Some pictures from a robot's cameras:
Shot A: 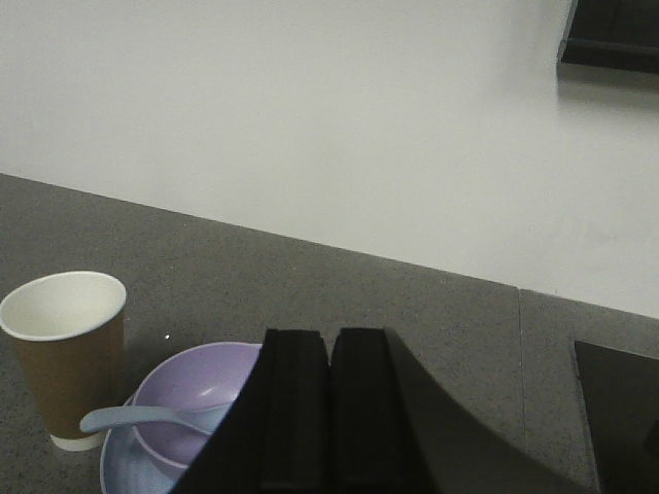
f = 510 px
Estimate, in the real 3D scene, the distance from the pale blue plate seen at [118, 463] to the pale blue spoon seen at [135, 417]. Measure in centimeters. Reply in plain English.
Estimated: 5.5 centimetres.
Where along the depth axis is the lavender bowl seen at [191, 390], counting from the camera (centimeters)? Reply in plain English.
Roughly 45.7 centimetres from the viewpoint.
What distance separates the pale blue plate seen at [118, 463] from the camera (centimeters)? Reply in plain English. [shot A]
Maybe 39.8 centimetres.
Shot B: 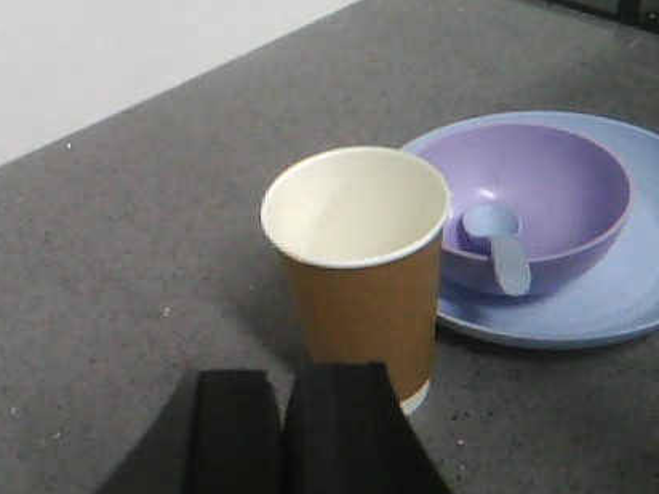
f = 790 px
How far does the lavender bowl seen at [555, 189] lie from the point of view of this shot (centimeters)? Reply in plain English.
Roughly 52.1 centimetres from the viewpoint.
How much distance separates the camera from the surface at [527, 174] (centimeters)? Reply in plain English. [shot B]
I'd say 53.0 centimetres.
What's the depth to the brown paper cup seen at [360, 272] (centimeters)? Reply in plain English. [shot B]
About 34.5 centimetres from the camera.
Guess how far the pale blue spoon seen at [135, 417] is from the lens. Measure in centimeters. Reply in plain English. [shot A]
Depth: 37.4 centimetres.
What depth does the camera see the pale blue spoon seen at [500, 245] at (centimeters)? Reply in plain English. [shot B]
Estimated at 42.8 centimetres.
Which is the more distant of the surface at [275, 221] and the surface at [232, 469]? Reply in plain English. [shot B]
I think the surface at [275, 221].
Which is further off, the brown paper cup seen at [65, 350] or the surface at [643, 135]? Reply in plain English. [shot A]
I think the surface at [643, 135].
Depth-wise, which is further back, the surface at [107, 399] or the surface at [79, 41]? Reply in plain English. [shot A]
I think the surface at [79, 41].
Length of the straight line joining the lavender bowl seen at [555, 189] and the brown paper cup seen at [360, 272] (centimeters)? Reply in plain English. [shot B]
It comes to 22.5 centimetres.
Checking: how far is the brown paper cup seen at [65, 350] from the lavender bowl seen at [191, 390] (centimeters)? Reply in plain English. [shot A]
Close to 12.5 centimetres.
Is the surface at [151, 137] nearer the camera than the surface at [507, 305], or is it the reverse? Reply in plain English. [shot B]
The closer one is the surface at [507, 305].
